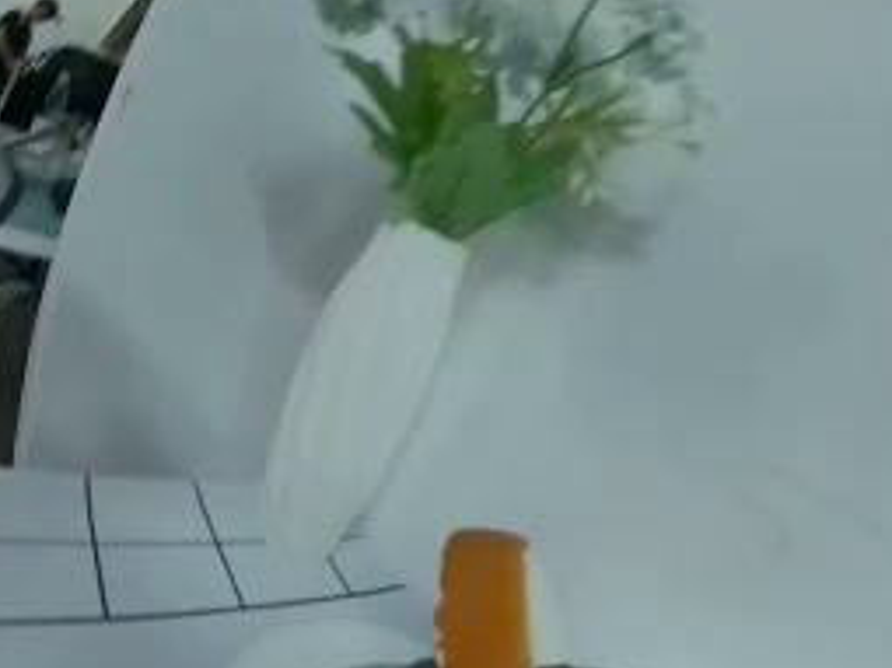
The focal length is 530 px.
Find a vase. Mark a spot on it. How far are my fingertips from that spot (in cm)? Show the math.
Where the fingertips would meet: at (459, 644), depth ≈ 10.7 cm
Vase: at (362, 379), depth ≈ 27.3 cm
Ahead = object depth − fingertip depth = 27.3 − 10.7 = 16.6 cm
Right of the fingertips ≈ -6.2 cm
Down from the fingertips ≈ -6.2 cm
Total distance = √(ahead² + right² + down²) = √(16.6² + (-6.2)² + (-6.2)²) = 18.8 cm
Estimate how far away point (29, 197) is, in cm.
67.1
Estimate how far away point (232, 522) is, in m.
0.29
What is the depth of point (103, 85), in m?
1.71
